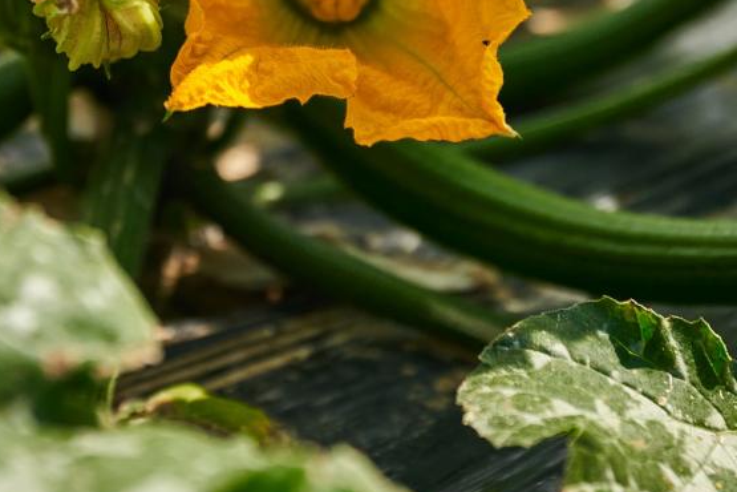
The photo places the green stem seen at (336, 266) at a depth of 57 centimetres.
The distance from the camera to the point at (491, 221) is 54 centimetres.
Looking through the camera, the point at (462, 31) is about 47 centimetres away.
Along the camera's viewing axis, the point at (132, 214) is 54 centimetres out.
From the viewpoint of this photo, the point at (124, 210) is 54 centimetres away.
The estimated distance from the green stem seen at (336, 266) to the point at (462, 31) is 12 centimetres.
